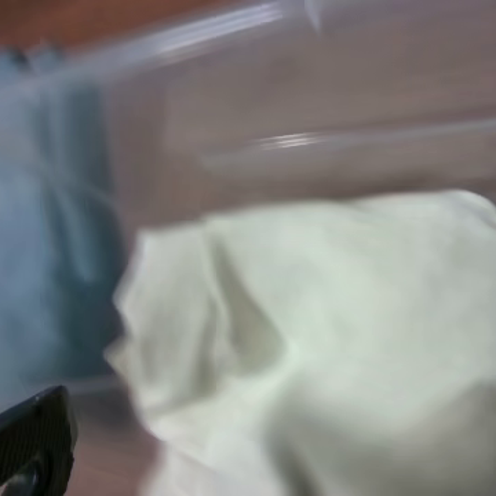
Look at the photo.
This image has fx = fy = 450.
Is the blue cloth at pixel [6, 324] right of the gripper or left of it?
left

How far the fingers are from the cream garment at pixel [324, 356]? [cm] Round it.
4

What advance is still needed to bring the fingertips level with the blue cloth at pixel [6, 324]? [cm] Round it.
14

